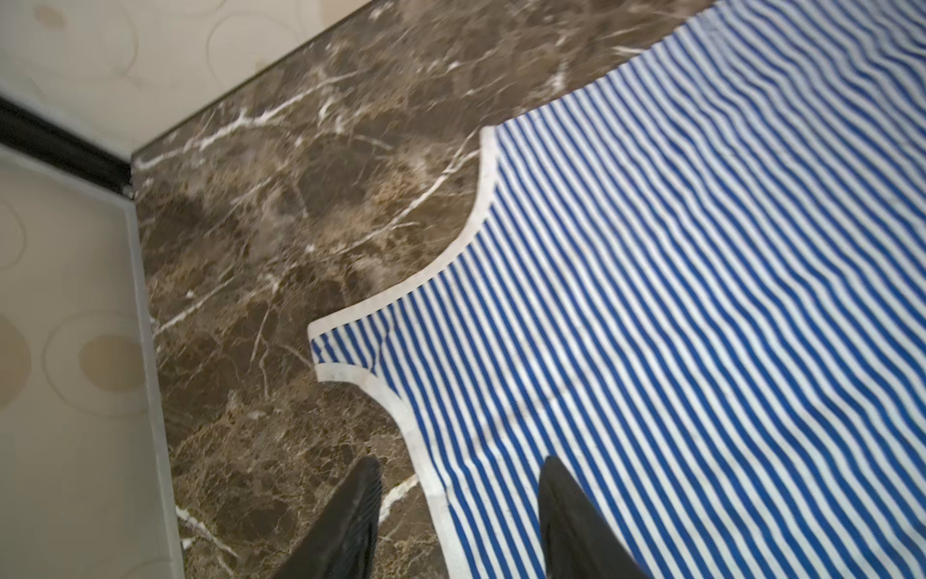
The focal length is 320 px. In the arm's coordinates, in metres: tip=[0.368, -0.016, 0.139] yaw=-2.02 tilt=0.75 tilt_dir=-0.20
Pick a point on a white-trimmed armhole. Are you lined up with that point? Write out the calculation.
White-trimmed armhole: pixel (333, 372)
Where the gripper would land, going straight down: (502, 418)
Error right in the picture: about -0.128 m
Error up in the picture: about 0.028 m
Picture right, in the arm's axes = (cos(yaw), sin(yaw)) = (cos(-2.02), sin(-2.02)) = (-0.434, -0.901)
Picture up, in the arm's axes = (-sin(yaw), cos(yaw)) = (0.901, -0.434)
Move = error right * picture right + error up * picture up = -0.128 * (-0.434, -0.901) + 0.028 * (0.901, -0.434) = (0.081, 0.103) m
Target = tip + move = (0.368, -0.016) + (0.081, 0.103) = (0.449, 0.087) m
Distance to move = sqrt(0.081^2 + 0.103^2) = 0.131 m
Lined up (within 0.02 m)? 0.131 >= 0.02, so no
